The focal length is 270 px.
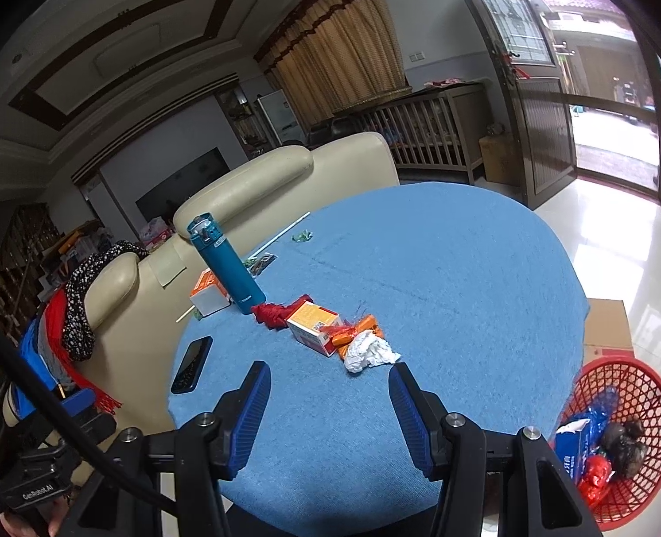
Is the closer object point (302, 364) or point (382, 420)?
point (382, 420)

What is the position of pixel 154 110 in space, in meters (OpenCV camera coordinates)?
(-2.808, -2.670, 3.202)

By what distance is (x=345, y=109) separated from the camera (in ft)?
7.584

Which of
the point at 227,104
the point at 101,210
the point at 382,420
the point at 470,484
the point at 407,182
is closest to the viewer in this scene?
the point at 470,484

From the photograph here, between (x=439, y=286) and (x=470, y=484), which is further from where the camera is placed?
(x=439, y=286)

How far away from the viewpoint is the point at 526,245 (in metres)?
0.387

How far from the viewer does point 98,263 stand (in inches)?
27.10

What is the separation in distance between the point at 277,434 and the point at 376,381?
5.70 inches

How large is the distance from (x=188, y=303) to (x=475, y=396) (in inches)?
33.79

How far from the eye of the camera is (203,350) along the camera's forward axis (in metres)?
0.501

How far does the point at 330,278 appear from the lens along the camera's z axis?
1.776 ft

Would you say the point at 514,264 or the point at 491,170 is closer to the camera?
the point at 514,264

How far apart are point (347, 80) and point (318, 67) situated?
56.1 cm

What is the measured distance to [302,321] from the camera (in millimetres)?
387

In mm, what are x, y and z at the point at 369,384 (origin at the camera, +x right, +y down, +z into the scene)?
(48, 142, 310)

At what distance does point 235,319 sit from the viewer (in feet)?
1.840

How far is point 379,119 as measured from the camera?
2.229m

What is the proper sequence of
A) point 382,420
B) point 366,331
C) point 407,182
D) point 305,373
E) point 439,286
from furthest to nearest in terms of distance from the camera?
point 407,182 > point 439,286 > point 305,373 > point 366,331 > point 382,420

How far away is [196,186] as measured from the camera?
397.5 cm

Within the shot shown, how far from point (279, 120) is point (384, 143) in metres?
3.832

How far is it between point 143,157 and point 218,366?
4.551 metres

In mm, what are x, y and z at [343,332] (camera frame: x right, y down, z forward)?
(17, 86, 363)

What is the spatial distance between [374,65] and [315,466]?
133.48 inches
